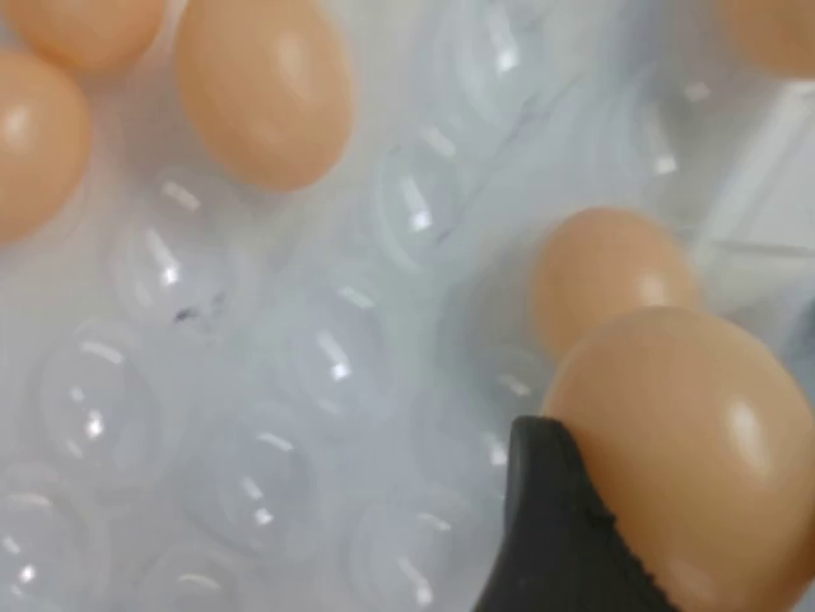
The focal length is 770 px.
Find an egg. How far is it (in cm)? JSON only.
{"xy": [261, 64], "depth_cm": 19.1}
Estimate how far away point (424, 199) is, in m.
0.24
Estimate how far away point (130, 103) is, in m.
0.23
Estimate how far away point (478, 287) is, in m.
0.24
